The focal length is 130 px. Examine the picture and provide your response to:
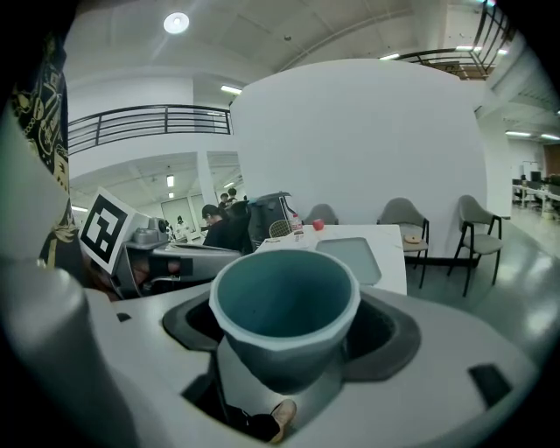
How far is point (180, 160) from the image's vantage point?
269.8 cm

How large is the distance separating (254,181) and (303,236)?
235.0 centimetres

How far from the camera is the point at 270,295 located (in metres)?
0.10

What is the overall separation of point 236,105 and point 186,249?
3.85 meters

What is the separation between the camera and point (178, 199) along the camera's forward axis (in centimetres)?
500.4

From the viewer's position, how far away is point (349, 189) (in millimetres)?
1496

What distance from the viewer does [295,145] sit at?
183.0 centimetres

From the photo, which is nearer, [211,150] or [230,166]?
[211,150]

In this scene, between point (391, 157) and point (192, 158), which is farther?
point (192, 158)

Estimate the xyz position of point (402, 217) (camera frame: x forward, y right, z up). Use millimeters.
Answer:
(1085, 1225, 37)

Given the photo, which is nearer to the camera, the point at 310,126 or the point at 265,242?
the point at 265,242

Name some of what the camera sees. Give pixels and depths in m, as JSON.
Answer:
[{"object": "teal faceted cup", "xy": [285, 306], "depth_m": 0.098}]

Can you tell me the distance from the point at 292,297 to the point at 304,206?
1.97 meters

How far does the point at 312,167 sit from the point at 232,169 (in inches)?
154.67

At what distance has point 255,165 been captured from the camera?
2577 mm

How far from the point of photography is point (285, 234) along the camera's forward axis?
1.73m

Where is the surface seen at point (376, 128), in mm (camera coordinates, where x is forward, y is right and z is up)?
(1071, 1002, 1001)

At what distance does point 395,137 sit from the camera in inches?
38.44
